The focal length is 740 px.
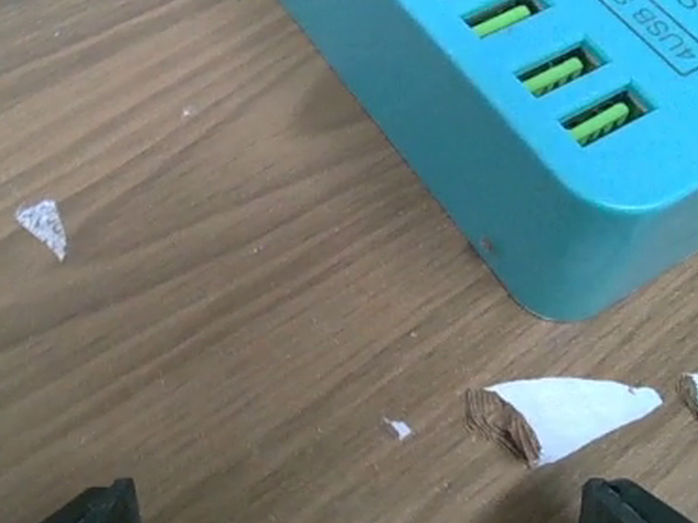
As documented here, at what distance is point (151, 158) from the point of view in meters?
0.129

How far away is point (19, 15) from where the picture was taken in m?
0.145

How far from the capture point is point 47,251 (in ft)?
0.394

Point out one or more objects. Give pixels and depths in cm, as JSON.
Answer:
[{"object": "worktop", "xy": [132, 185], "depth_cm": 12.6}, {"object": "teal power strip", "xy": [508, 15], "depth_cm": 10.7}]

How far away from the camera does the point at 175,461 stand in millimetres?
104

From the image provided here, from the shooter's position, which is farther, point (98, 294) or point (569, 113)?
point (98, 294)

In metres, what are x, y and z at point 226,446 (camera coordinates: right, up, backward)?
(-0.017, -0.026, -0.105)

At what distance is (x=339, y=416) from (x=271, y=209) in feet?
0.123

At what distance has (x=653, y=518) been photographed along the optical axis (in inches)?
3.00

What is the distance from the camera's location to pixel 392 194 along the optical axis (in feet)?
0.414

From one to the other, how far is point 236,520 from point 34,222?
6.0 centimetres

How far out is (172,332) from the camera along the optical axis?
0.114 meters

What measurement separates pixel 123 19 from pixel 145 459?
0.287 ft

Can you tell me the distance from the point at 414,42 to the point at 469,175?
2.1cm

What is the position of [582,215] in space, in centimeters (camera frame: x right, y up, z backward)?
(2.9, 0.6, -9.1)

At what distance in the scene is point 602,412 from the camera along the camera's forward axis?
0.355 feet
